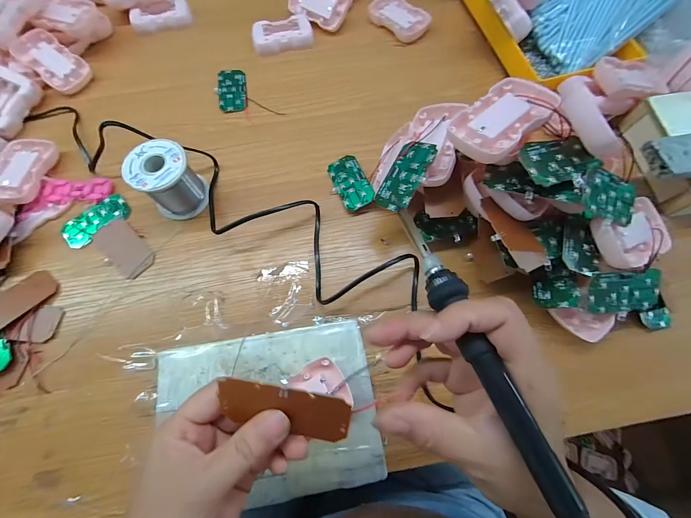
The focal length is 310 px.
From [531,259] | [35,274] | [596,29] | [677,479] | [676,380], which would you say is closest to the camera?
[531,259]

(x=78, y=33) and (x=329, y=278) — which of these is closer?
(x=329, y=278)

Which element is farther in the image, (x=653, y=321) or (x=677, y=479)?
(x=677, y=479)

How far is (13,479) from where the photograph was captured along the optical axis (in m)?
0.271

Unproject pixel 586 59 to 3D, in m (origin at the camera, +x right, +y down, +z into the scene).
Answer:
(0.302, -0.250, 0.385)

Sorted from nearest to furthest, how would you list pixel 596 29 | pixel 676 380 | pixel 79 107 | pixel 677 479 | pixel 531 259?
pixel 531 259, pixel 676 380, pixel 596 29, pixel 79 107, pixel 677 479

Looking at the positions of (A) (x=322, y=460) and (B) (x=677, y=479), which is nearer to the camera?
(A) (x=322, y=460)

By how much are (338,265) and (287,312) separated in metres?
0.073

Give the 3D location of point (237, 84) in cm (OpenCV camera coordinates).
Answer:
(-14.9, -24.2, 42.6)

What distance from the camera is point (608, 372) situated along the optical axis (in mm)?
294

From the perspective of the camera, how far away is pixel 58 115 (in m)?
0.408

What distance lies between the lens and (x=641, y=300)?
280mm

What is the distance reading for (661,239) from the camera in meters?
0.280

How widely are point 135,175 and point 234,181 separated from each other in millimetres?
100

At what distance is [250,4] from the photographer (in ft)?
1.599

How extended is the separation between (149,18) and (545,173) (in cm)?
57.3

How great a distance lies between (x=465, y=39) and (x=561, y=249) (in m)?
0.356

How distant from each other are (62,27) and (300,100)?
1.085 ft

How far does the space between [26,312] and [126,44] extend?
40.4 cm

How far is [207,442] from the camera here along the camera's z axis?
0.608ft

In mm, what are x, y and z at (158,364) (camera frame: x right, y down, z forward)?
(-181, 102, 299)

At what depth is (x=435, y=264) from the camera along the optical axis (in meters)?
0.187

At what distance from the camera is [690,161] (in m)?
0.308
